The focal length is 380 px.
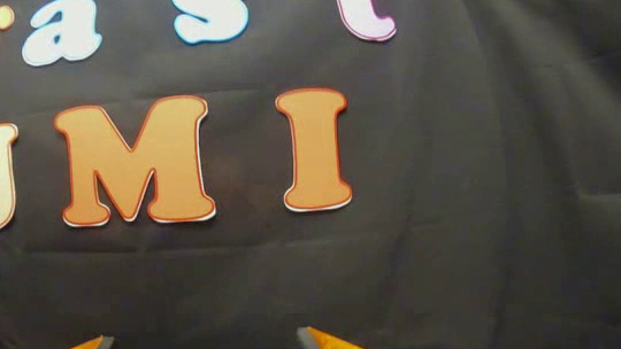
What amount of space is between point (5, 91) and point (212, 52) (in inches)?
23.36

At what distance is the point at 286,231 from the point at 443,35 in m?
0.792

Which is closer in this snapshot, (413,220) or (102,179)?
(102,179)

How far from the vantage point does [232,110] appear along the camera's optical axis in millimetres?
860

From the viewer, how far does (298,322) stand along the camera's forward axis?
883 mm

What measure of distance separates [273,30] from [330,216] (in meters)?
0.550

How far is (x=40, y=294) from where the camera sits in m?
0.774

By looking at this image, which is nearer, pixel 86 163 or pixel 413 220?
pixel 86 163

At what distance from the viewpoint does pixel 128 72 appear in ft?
2.703

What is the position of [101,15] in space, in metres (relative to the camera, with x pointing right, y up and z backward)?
(-0.530, 0.516, -0.827)

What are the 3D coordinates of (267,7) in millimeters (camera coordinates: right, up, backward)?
(-86, 508, -909)

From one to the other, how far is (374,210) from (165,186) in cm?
50.6

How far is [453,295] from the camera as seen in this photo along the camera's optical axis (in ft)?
3.152

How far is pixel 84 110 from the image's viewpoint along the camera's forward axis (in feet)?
2.592

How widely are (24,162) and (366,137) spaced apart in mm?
871

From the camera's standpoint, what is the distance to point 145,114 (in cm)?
82.0

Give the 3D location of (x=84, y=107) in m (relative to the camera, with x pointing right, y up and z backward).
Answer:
(-0.542, 0.201, -0.792)

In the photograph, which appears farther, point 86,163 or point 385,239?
point 385,239

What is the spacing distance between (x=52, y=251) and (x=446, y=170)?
1.056 meters

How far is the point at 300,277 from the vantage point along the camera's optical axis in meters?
0.880

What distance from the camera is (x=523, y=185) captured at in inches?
37.37
